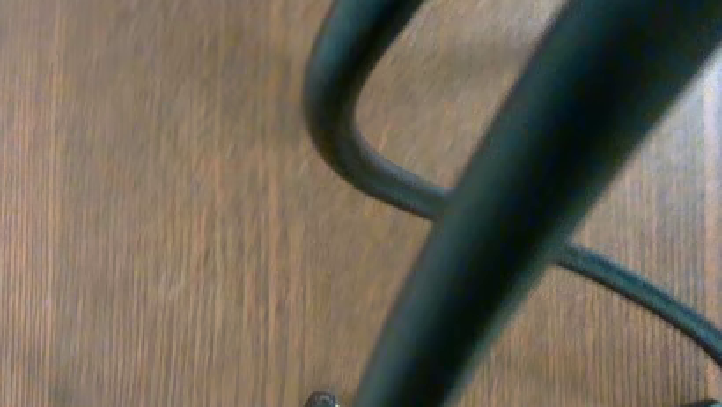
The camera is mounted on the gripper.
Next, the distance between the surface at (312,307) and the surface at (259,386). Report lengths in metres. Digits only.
0.035
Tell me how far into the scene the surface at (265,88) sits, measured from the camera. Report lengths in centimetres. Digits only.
21.8
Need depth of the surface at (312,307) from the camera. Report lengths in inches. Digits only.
8.0
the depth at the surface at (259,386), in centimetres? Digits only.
20.4
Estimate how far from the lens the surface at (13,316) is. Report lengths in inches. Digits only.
9.0
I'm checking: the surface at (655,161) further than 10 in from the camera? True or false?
False.
